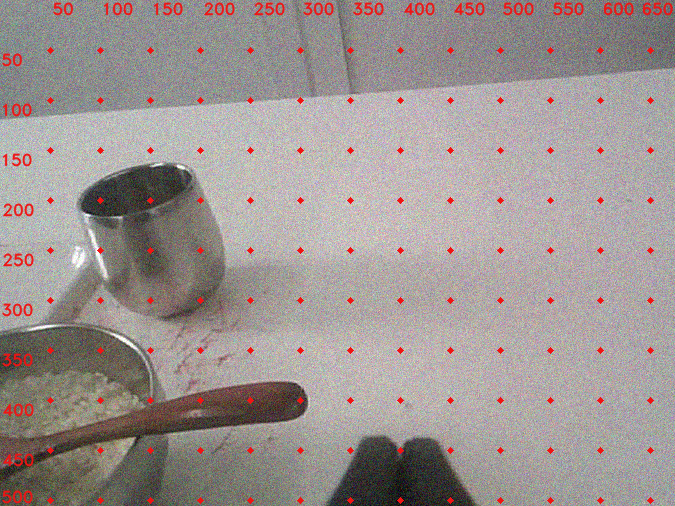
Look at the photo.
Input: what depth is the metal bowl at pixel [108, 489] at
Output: Roughly 25.2 cm.
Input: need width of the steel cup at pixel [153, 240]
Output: Roughly 7.5 cm.
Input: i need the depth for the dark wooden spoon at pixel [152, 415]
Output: Roughly 26.6 cm.
